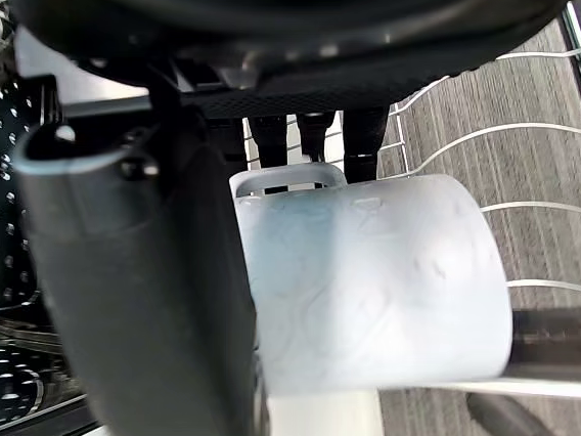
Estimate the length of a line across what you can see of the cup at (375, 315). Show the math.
True span ≈ 5.6 cm
Endpoints: (366, 183), (380, 388)
Apparent span = √((380 − 366)² + (388 − 183)²) = 205 px
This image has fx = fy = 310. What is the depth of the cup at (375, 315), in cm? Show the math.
Distance from the camera = focal length × true span / apparent span = 310 × 5.6 / 205 = 8.5 cm
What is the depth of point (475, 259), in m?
0.080
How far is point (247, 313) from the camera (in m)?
0.068
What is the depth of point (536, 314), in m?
0.084
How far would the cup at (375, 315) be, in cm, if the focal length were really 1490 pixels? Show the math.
Distance from the camera = focal length × true span / apparent span = 1490 × 5.6 / 205 = 40.7 cm
